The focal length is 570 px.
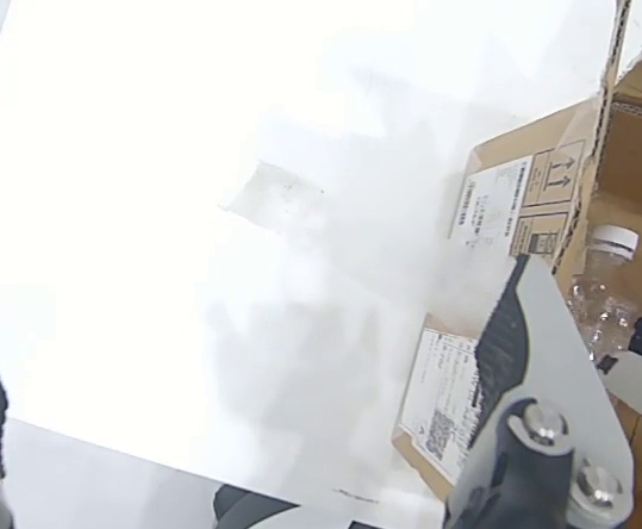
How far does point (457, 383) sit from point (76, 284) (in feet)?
0.89

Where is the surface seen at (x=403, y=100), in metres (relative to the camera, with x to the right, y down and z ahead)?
(0.063, -0.126, 0.445)

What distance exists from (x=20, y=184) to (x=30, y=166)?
0.01 metres

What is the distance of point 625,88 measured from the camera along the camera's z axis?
11.66 inches

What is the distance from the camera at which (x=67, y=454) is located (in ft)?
3.20

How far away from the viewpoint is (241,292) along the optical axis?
429 millimetres

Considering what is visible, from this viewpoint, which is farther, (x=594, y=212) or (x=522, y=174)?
(x=594, y=212)

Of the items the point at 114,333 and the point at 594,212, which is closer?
the point at 114,333

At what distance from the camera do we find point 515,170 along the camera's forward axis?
35.9 cm

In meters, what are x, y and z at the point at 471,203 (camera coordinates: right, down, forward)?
(0.106, -0.044, 0.424)

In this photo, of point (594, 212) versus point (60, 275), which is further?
point (594, 212)

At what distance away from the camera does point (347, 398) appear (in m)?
0.45

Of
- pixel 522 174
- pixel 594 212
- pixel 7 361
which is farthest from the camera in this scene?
pixel 594 212

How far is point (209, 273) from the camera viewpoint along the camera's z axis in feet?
1.39

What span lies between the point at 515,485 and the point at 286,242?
1.169 ft

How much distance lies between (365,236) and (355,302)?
5.0 cm

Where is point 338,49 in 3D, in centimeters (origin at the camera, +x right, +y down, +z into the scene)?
(1.4, -16.5, 43.5)

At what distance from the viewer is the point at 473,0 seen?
1.482 ft

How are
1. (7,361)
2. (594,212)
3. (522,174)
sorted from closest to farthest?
(522,174)
(7,361)
(594,212)

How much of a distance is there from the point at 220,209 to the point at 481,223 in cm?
18.2

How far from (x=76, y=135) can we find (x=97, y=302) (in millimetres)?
127

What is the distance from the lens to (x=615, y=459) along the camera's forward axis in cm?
9.5

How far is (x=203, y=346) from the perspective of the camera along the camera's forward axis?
0.42 m
